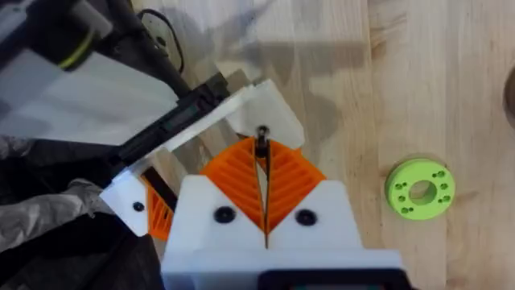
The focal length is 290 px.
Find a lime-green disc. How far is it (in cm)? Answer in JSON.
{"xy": [417, 208], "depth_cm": 40.7}
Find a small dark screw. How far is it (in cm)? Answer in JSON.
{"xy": [304, 216], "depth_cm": 14.0}
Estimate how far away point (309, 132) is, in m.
0.405
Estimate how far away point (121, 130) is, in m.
0.196
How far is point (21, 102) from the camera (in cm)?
12.8
